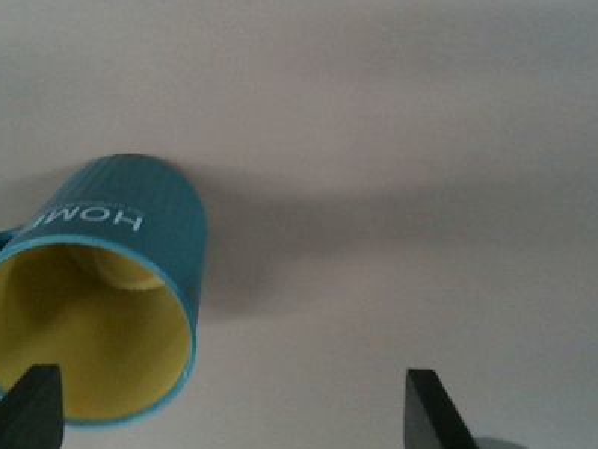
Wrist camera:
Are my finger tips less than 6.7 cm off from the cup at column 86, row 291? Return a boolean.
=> False
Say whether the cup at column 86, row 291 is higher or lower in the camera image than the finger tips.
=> Higher
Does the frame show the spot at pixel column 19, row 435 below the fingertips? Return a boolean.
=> True
